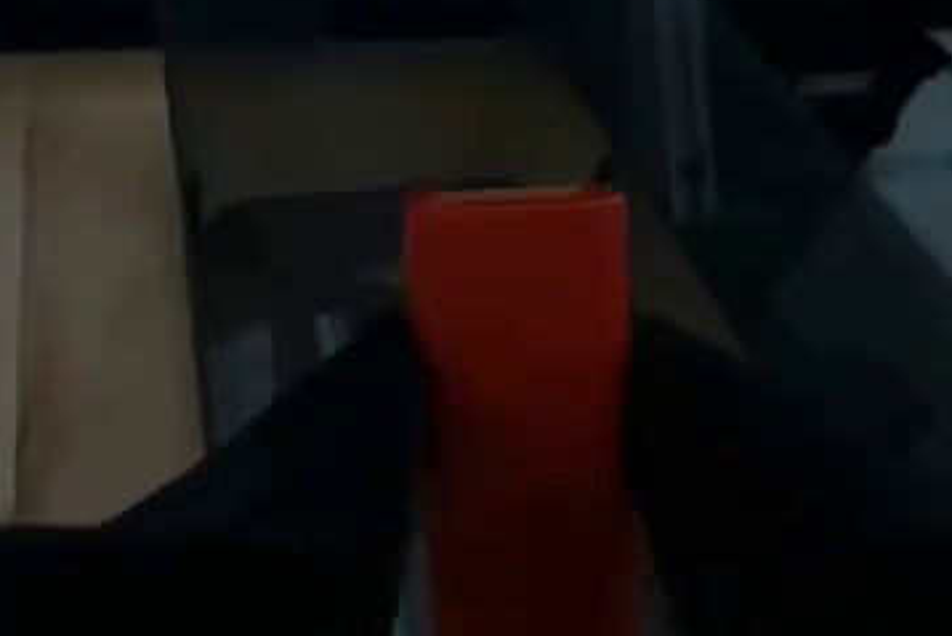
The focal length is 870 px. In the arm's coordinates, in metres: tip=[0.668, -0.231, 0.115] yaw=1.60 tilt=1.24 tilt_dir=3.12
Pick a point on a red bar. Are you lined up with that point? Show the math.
Red bar: at (517, 336)
Going straight down, the gripper lands at: (526, 360)
Offset right in the picture ≈ -0.004 m
Offset up in the picture ≈ -0.009 m, after correcting for the viewing angle (in raw pixels, the point is above the landing spot)
Picture right, in the arm's axes = (cos(yaw), sin(yaw)) = (cos(1.60), sin(1.60)) = (-0.029, 1.000)
Picture up, in the arm's axes = (-sin(yaw), cos(yaw)) = (-1.000, -0.029)
Move = offset right * picture right + offset up * picture up = -0.004 * (-0.029, 1.000) + (-0.009) * (-1.000, -0.029) = (0.009, -0.004) m
Goal = tip + move = (0.668, -0.231) + (0.009, -0.004) = (0.677, -0.235) m
Length of the move = sqrt(0.009^2 + (-0.004)^2) = 0.010 m
Lined up (within 0.02 m)? 0.010 < 0.02, so yes
